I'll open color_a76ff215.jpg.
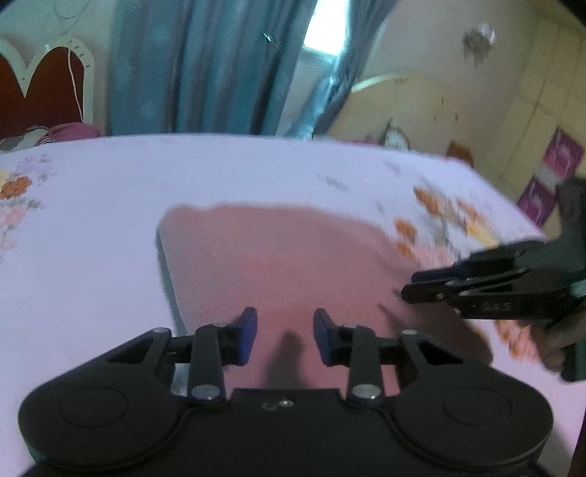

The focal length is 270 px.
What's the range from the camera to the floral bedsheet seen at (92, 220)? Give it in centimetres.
24.0
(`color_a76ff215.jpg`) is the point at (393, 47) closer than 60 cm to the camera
no
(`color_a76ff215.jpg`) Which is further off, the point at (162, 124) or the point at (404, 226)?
point at (162, 124)
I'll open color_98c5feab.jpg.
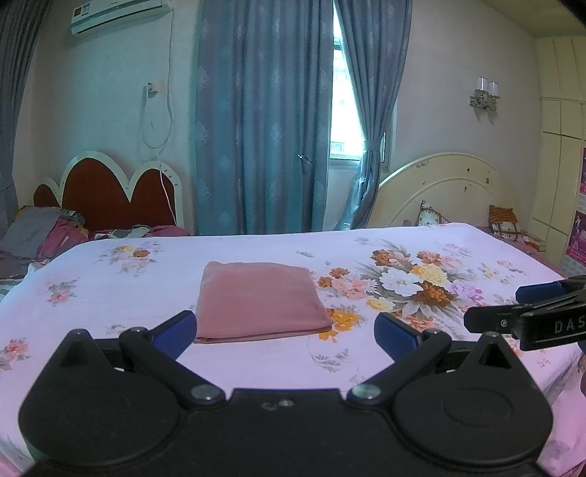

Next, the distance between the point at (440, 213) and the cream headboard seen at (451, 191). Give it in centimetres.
20.5
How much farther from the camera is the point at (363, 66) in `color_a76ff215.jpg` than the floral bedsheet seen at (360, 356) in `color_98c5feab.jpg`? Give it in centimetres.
85.9
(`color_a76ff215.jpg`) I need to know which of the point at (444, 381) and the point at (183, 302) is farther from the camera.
point at (183, 302)
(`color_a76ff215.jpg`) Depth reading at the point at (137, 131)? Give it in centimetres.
103.2
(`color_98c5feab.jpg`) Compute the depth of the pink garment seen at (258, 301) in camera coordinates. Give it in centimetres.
51.9
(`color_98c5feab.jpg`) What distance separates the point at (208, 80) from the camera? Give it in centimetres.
138.4
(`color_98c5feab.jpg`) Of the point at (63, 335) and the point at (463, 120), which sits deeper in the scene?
point at (463, 120)
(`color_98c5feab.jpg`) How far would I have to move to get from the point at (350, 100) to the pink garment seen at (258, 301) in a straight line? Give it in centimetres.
156.7
